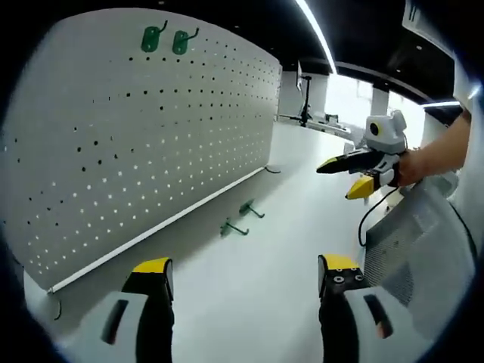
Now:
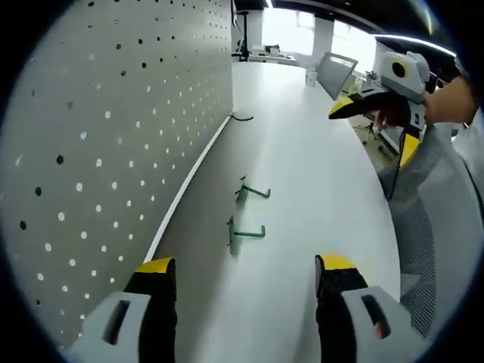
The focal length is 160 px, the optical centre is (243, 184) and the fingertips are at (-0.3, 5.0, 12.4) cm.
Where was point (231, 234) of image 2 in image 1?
[226, 224]
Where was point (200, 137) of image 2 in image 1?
[227, 174]
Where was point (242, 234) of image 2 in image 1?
[233, 227]
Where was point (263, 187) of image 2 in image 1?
[262, 212]
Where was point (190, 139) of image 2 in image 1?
[219, 173]
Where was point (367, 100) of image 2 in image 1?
[350, 158]
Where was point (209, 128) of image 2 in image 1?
[238, 171]
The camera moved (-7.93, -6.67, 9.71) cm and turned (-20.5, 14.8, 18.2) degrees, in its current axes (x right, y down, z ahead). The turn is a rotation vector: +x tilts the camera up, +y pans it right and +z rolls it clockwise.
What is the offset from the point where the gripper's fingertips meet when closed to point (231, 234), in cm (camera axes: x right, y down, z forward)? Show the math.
In image 1: (226, 224)
Lens distortion: small
With the camera's turn undone = (226, 224) rotated by (20.5, -14.8, -18.2) degrees = (188, 177)
Disparity in y = 177 - 234 = -57 px
Pixels from centre = 177 - 184 = -7 px
Depth = (focal length × move down - pixels from centre × move ahead) / disparity = (160 × (-6.67) - (-7) × 9.71) / (-57) = (-1067.2 - (-67.97)) / (-57) = -999.23 / (-57) = 17.5 cm
Right of the camera ≈ -1.4 cm
Down from the camera ≈ 5.6 cm
From the fingertips = (right, down, depth) - fingertips = (-1.4, 5.6, 17.5) - (-0.3, 5.0, 12.4) = (-1.1, 0.6, 5.1) cm
Between the fingers? no
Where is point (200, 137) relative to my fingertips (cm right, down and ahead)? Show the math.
In image 1: (227, 174)
Lens distortion: too large to triangulate
Depth by eye ≈ 25.2 cm
Right of the camera ≈ -7.2 cm
Down from the camera ≈ -7.9 cm
From the fingertips = (right, down, depth) - fingertips = (-7.2, -7.9, 25.2) - (-0.3, 5.0, 12.4) = (-6.9, -12.9, 12.8) cm
Between the fingers? no
